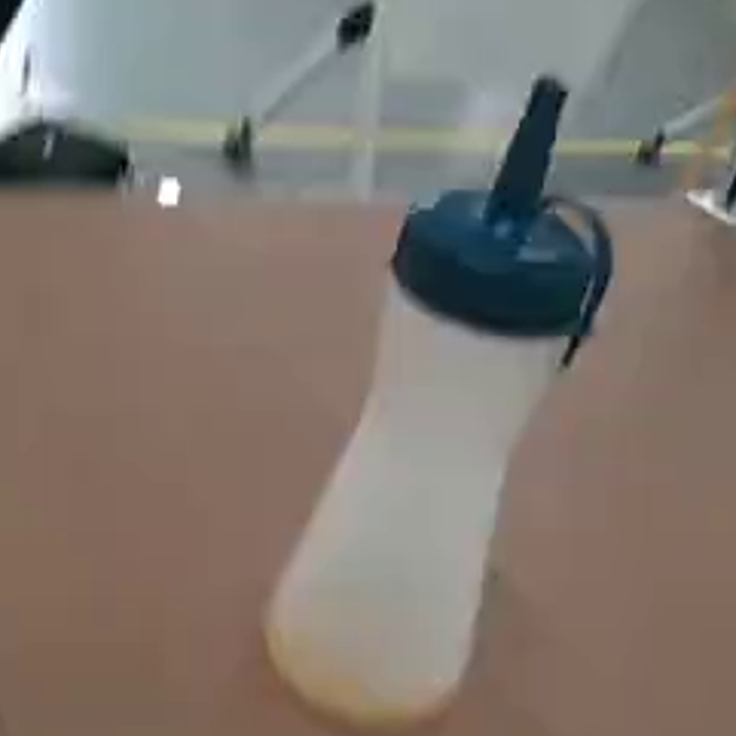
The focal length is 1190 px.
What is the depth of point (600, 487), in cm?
52.9
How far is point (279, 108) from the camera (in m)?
2.797
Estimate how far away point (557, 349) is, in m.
0.313
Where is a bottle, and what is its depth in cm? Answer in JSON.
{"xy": [499, 285], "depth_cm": 29.7}
